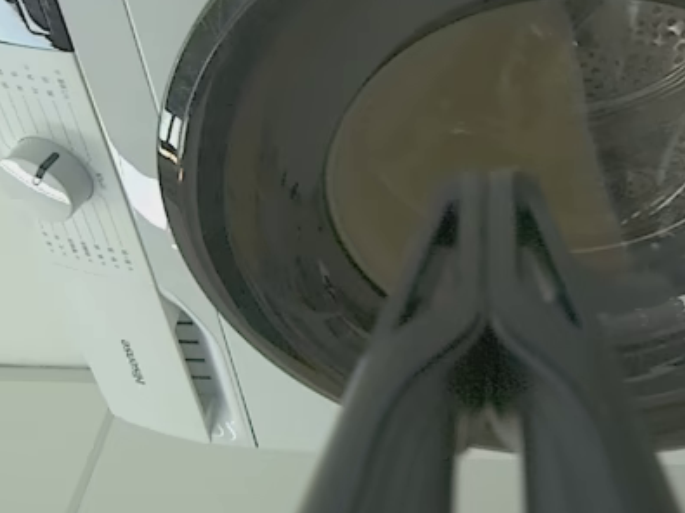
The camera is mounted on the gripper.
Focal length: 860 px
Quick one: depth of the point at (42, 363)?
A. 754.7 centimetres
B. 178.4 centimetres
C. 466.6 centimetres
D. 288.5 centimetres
B.
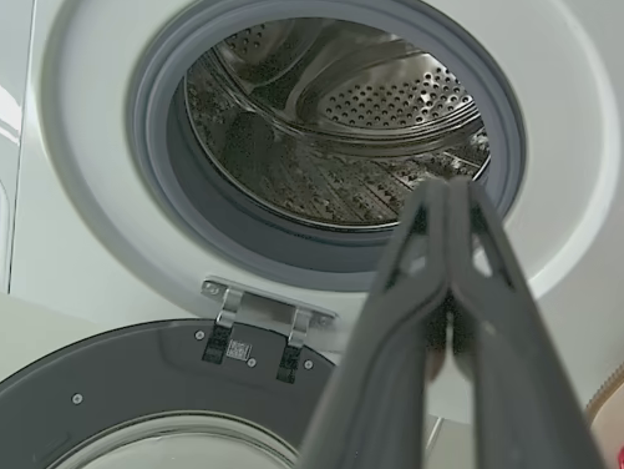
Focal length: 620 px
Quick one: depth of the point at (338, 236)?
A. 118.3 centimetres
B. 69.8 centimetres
B.
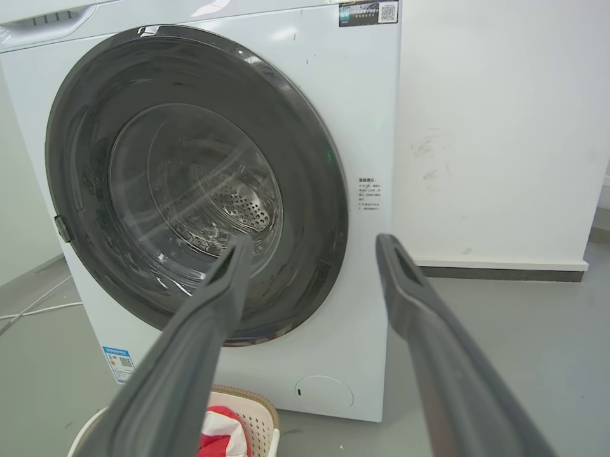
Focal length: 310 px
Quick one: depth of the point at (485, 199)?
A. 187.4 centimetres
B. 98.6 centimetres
B.
